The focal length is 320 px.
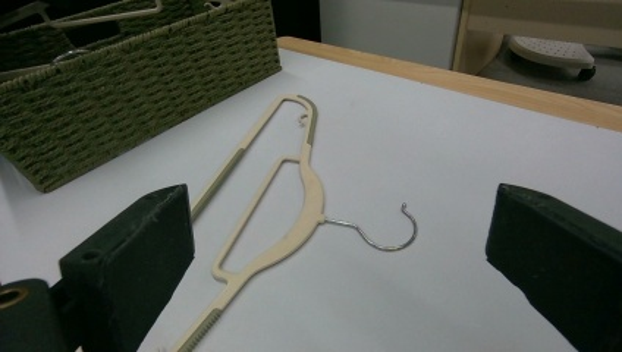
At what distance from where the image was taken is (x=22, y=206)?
0.35m

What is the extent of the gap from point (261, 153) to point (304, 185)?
83 millimetres

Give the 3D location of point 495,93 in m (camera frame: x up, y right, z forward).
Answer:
(0.116, 0.256, 0.437)

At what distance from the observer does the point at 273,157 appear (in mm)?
362

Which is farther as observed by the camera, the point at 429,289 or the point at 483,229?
the point at 483,229

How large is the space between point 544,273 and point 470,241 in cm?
19.2

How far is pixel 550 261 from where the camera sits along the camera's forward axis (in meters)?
0.07

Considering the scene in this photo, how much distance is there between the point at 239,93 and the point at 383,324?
39.2 centimetres

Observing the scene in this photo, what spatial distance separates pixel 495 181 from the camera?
29.4cm

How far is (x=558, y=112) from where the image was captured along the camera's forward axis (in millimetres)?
387

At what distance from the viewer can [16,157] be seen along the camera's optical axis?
0.33m

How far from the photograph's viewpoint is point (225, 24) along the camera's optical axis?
17.08 inches

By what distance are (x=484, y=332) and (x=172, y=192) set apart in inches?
8.31

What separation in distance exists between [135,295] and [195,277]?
204 millimetres

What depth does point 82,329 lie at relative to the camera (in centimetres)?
6.1

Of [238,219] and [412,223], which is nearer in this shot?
[412,223]

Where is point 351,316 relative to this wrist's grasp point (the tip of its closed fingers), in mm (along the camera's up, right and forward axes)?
(-88, 20, 107)

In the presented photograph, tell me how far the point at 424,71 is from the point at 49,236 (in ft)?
1.76

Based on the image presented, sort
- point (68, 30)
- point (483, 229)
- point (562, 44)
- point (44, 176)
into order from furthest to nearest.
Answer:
1. point (562, 44)
2. point (68, 30)
3. point (44, 176)
4. point (483, 229)

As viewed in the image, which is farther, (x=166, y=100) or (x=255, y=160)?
(x=166, y=100)

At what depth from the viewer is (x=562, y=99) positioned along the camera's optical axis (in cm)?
40.6

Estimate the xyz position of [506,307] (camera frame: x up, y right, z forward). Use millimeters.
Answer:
(-87, 131, 210)

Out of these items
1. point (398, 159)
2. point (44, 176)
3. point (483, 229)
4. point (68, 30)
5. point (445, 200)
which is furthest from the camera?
point (68, 30)

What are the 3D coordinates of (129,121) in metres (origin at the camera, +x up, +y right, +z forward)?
(0.070, -0.224, 0.394)

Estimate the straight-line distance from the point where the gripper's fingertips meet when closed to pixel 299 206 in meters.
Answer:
0.19

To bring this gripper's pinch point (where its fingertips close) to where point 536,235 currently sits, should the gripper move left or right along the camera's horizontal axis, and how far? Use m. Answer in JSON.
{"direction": "right", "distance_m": 0.045}

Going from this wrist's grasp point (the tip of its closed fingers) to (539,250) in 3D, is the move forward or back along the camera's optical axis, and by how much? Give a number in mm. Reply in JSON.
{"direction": "back", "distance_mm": 37}
